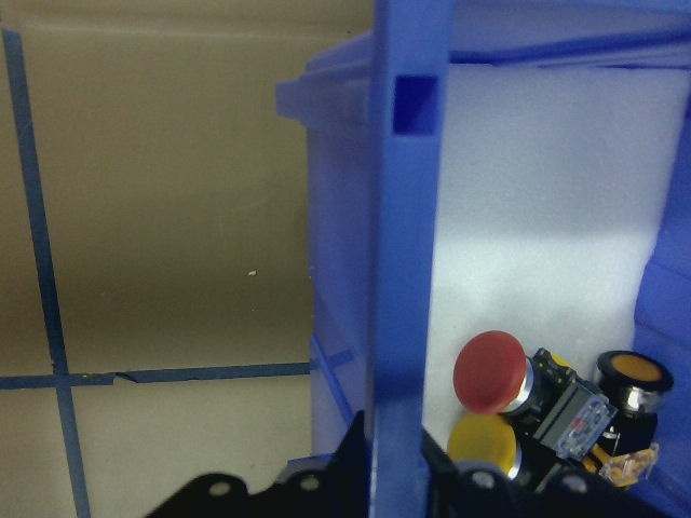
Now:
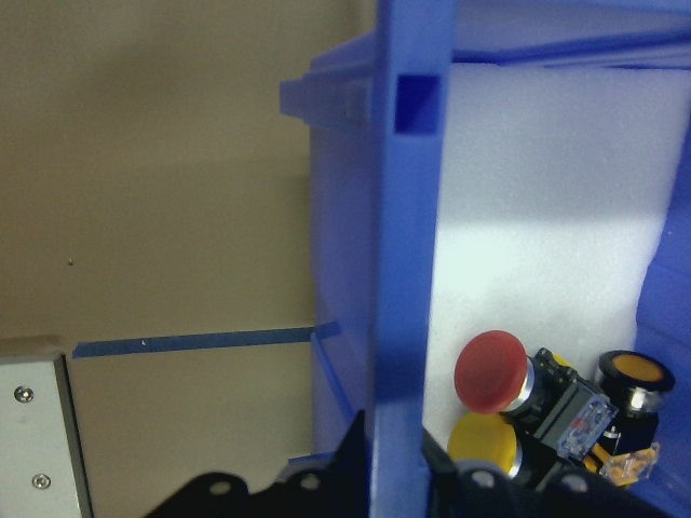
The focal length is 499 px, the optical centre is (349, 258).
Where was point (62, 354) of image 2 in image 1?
out of view
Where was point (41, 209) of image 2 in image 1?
out of view
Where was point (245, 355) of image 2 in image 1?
out of view
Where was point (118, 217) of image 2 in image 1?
out of view
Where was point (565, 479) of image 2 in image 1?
on the gripper
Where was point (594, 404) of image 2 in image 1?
moved
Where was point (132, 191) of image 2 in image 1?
out of view
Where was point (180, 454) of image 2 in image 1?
out of view
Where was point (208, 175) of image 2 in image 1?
out of view
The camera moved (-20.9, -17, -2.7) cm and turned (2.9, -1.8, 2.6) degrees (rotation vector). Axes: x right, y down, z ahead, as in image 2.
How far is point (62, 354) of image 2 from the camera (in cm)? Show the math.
Match in image 1: out of view, so can't triangulate
Depth ≈ 30.6 cm
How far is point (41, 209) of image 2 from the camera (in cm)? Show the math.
Match in image 1: out of view, so can't triangulate
Depth ≈ 28.5 cm
